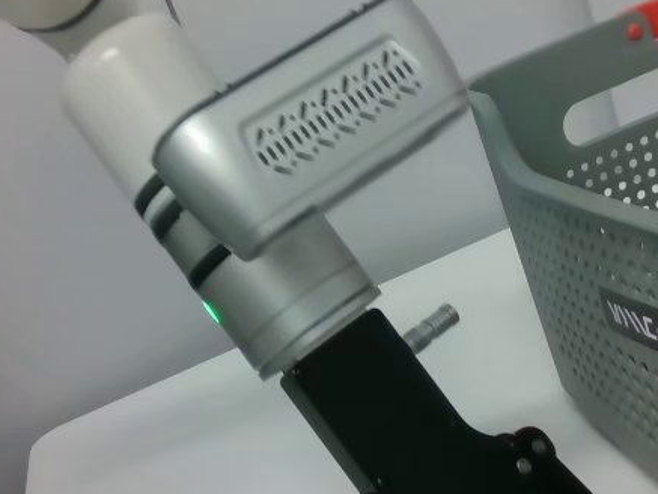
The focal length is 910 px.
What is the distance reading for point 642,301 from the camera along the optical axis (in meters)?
0.372

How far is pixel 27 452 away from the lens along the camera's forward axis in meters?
0.830

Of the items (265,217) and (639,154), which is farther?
(639,154)

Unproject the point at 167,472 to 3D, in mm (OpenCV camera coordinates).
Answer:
(-114, 160, 643)

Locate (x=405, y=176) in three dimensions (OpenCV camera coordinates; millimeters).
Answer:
(73, -67, 872)

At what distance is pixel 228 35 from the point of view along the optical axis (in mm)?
798

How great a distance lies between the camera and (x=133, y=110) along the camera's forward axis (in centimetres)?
34.6

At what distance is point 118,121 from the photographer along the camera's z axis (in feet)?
1.142

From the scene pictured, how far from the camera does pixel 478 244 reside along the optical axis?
85.3 centimetres

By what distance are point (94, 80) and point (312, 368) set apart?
0.137m

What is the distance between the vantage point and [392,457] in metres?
0.334

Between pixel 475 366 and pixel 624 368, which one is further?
pixel 475 366

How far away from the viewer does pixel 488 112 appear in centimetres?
44.7

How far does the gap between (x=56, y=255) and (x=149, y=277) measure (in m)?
0.083

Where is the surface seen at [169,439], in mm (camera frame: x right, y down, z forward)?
(-122, 147, 693)

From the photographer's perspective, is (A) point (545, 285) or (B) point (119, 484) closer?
(A) point (545, 285)

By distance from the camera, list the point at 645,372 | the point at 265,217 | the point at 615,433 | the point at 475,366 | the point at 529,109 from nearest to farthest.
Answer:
the point at 265,217, the point at 645,372, the point at 615,433, the point at 529,109, the point at 475,366

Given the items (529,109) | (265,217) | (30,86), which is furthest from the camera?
(30,86)

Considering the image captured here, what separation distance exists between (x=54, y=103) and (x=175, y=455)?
1.036 feet

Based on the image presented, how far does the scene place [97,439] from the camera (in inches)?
29.23

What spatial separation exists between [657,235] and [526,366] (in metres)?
0.288

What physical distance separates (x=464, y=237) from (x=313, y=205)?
0.625m

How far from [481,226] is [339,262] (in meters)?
0.569
